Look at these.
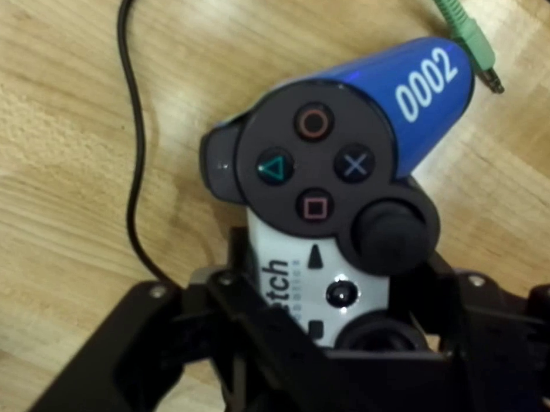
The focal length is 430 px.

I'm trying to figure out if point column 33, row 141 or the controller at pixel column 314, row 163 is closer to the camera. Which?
The controller at pixel column 314, row 163, I think.
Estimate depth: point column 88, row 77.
Estimated at 15.4 cm.
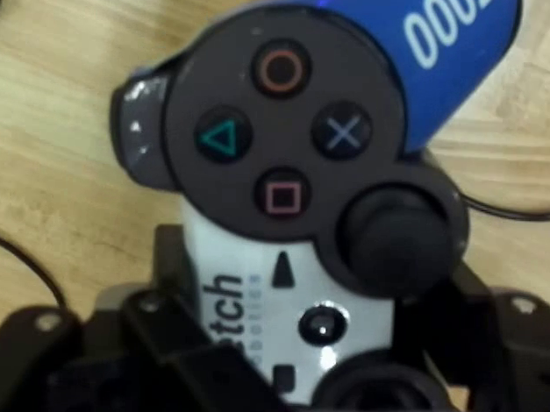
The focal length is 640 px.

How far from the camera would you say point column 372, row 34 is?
Point column 372, row 34 sits about 12.7 cm away.
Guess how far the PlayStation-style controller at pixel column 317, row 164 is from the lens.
12.9 cm or so.
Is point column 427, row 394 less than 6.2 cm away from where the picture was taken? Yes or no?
No
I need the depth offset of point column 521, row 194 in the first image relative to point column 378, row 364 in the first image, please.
It's 9.8 cm farther away.
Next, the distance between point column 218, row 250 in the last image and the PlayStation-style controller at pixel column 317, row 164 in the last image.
The distance is about 2.7 cm.
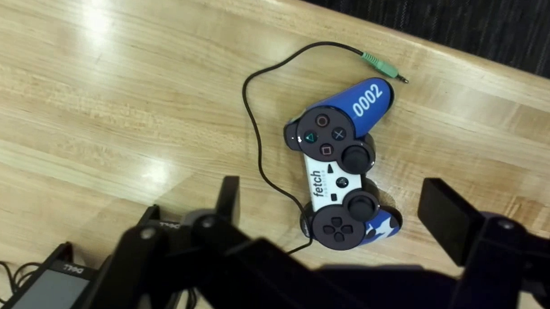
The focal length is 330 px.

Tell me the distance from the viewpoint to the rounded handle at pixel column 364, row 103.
It's roughly 26.6 cm from the lens.
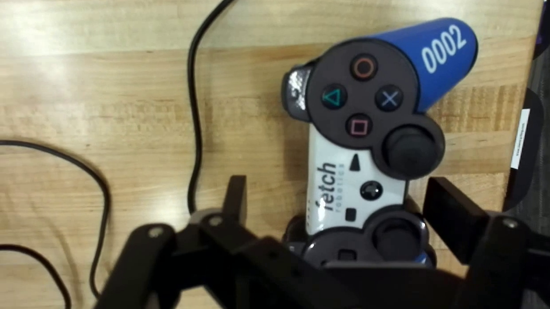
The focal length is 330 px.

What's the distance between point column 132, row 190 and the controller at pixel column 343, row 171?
Somewhere around 13.3 cm.
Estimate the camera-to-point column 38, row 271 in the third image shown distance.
It's roughly 31.4 cm from the lens.
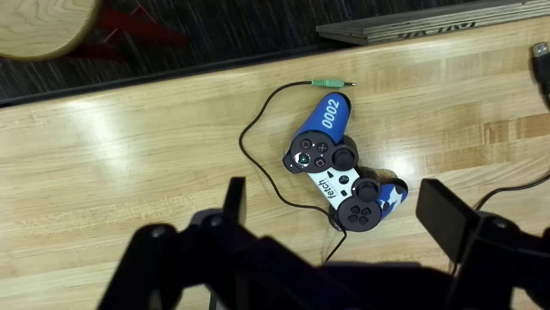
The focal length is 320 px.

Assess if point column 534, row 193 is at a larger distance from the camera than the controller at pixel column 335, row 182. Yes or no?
Yes
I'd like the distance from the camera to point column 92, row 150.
Its depth is about 36.5 cm.
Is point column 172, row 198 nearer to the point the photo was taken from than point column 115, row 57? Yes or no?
Yes
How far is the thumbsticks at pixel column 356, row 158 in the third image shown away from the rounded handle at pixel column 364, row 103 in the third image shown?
The distance is about 4.5 cm.
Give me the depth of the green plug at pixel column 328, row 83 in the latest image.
Looks like 33.5 cm.
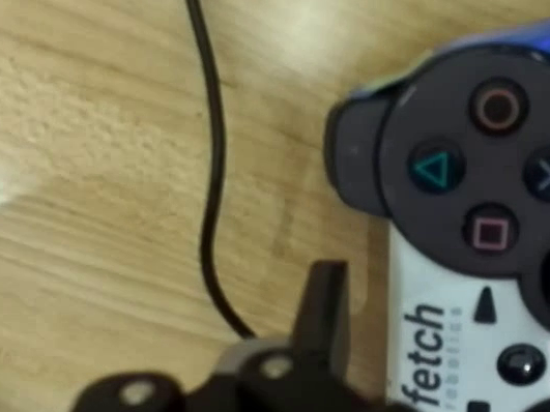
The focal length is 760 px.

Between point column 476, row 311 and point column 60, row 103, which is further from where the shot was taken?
Point column 60, row 103 is farther.
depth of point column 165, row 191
Somewhere near 20.1 cm.
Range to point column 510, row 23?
Close to 17.7 cm.
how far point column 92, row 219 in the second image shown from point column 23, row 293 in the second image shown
Straight line: 4.9 cm.
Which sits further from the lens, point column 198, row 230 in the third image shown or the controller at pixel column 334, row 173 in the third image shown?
My answer is the controller at pixel column 334, row 173 in the third image shown.
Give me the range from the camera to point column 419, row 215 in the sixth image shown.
The camera is 15.1 cm from point column 419, row 215 in the sixth image shown.
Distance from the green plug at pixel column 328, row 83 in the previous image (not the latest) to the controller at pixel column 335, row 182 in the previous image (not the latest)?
It comes to 10.6 cm.
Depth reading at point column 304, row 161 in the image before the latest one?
32.7 cm or so.
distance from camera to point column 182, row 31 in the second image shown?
Roughly 23.9 cm.
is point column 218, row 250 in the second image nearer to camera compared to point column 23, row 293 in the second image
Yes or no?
Yes
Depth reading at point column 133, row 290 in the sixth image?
Its depth is about 21.1 cm.
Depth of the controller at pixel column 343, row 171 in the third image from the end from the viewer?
That's 15.1 cm.
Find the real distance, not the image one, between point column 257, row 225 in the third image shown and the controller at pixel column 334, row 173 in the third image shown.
roughly 11.7 cm
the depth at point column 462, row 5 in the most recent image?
Roughly 17.7 cm from the viewpoint.
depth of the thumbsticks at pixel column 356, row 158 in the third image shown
Its depth is about 26.4 cm.
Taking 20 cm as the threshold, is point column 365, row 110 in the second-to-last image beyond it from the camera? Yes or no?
Yes
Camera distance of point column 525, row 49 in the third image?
Somewhere near 102.6 cm.
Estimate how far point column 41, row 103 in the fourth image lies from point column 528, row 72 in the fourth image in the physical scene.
My estimate is 27.5 cm.
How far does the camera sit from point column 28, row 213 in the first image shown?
Roughly 16.5 cm.
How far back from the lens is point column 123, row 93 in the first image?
It's about 15.7 cm away.
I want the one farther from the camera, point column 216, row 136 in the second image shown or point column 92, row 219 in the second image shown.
That would be point column 92, row 219 in the second image shown.
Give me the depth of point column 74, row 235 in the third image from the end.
Looks like 21.7 cm.
